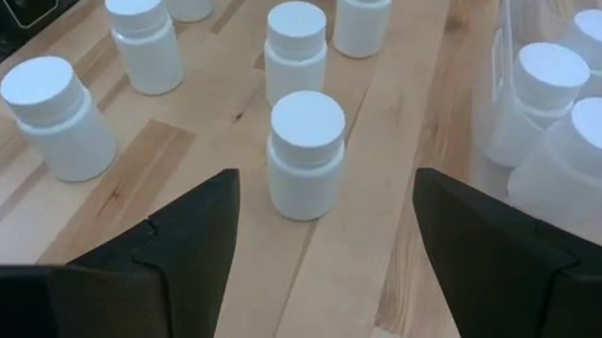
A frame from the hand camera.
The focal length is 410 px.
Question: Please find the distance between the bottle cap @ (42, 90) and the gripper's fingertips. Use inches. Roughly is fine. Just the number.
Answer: 7

